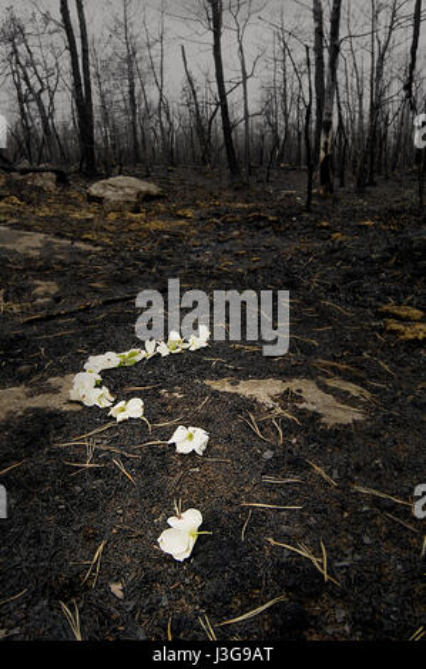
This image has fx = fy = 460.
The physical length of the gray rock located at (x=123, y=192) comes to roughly 2 ft.
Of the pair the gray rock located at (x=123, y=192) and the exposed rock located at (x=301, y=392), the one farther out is the gray rock.
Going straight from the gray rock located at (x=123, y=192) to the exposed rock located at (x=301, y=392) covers 11 ft.
